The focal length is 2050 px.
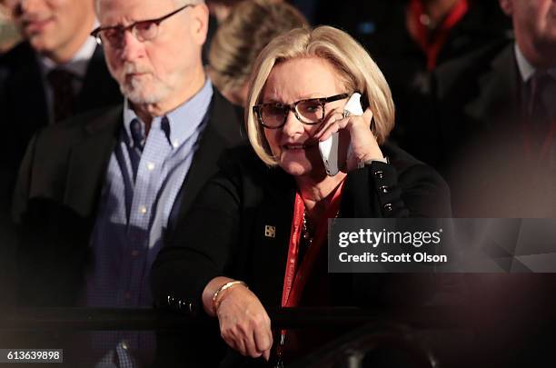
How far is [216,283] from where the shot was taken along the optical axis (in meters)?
5.34

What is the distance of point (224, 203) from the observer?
5937 millimetres

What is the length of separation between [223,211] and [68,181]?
1.44 metres

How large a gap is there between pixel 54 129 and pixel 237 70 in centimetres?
92

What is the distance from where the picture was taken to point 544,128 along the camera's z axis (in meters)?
7.35

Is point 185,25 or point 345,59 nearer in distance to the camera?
point 345,59

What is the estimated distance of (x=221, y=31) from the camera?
8.29 m

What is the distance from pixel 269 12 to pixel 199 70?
1.13 metres

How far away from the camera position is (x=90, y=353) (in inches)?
240

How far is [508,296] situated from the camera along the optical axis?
4852mm

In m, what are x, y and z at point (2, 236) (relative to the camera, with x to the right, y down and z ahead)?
(-1.05, 0.20, 7.77)

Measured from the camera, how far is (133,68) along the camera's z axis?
6.92 meters

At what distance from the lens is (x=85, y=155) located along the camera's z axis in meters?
7.25

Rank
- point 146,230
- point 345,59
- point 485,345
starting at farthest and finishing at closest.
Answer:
point 146,230
point 345,59
point 485,345

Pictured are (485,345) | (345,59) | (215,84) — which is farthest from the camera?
(215,84)

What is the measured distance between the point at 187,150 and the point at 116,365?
1.18 metres

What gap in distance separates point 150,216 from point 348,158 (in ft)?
4.48

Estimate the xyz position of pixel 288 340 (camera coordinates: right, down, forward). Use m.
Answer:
(0.03, 0.42, 5.45)

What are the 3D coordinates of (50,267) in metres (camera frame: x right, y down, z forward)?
(-0.79, 0.29, 7.11)

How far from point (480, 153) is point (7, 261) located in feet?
5.95

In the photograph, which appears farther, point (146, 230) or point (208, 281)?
point (146, 230)

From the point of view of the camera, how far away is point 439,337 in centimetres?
485
